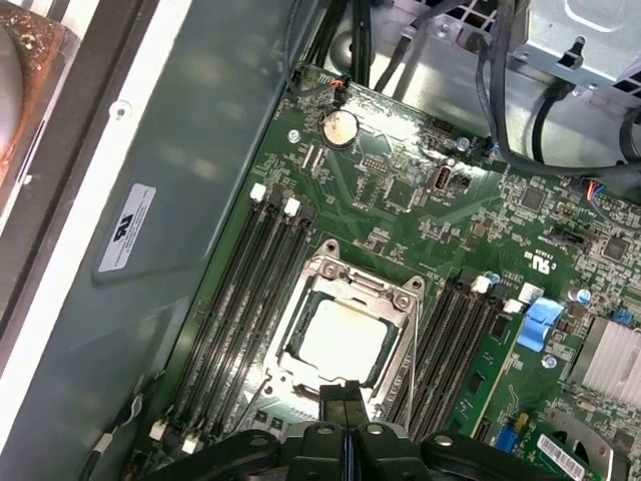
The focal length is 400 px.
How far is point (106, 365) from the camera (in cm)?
16.2
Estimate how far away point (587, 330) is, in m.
0.237
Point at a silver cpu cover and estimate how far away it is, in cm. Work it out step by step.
Position in the image: (348, 321)
Opposite edges: (288, 303), (406, 354)
Size in pixels = sqrt((406 - 288)^2 + (354 - 303)^2) = 129 px
Real size: about 7.6 cm
Depth = focal length * real size / size in pixels = 400 * 7.6 / 129 = 23.6 cm
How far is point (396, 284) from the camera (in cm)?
23.5
